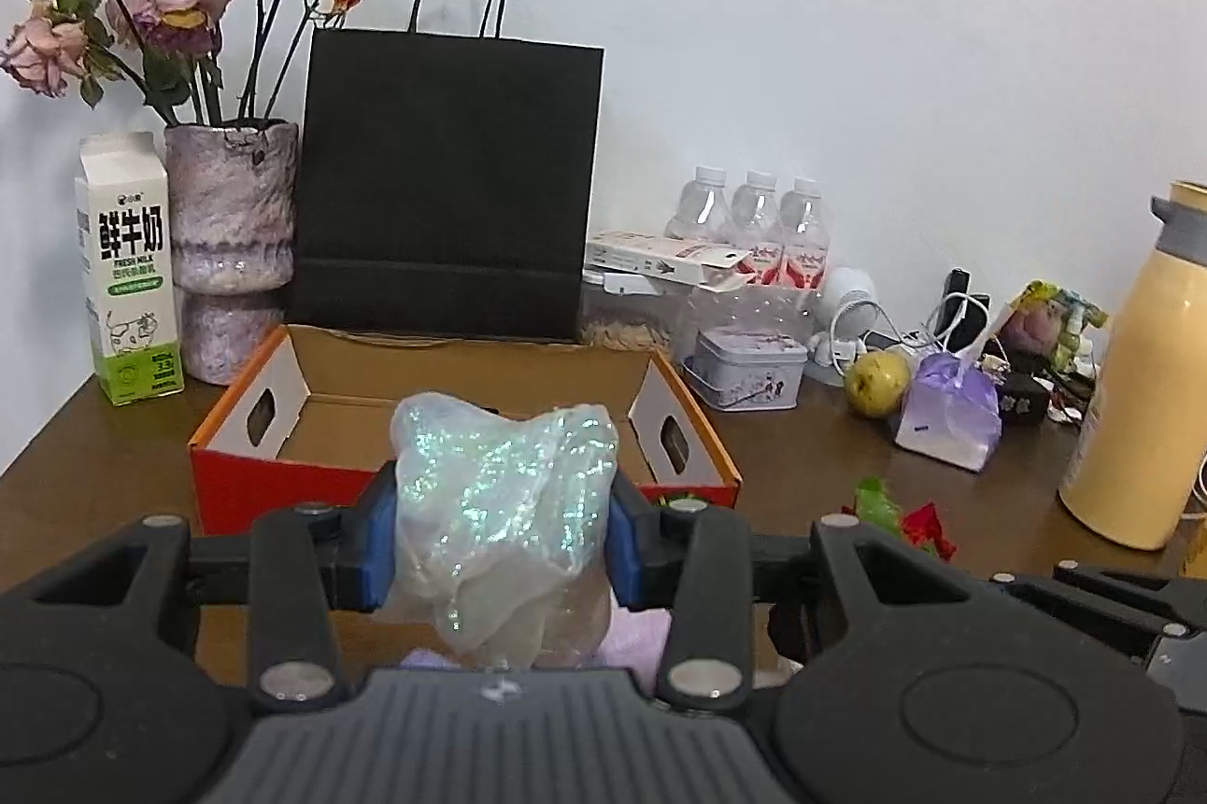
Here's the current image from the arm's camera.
Is the black paper bag near (447, 162) under 40 cm across? Yes.
Looking at this image, is the milk carton near (120, 187) placed to the right or the left of the black paper bag near (447, 162)? left
On the screen, to get to the black paper bag near (447, 162), which vertical direction does the cardboard box near (301, 423) need to take? up
